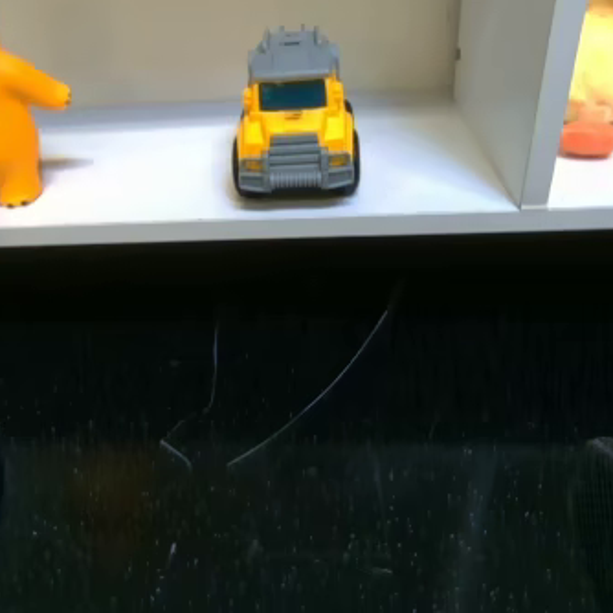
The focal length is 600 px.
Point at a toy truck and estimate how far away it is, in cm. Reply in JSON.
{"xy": [296, 145], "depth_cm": 27.9}
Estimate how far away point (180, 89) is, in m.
0.464
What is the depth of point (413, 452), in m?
0.282
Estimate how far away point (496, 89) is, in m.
0.320
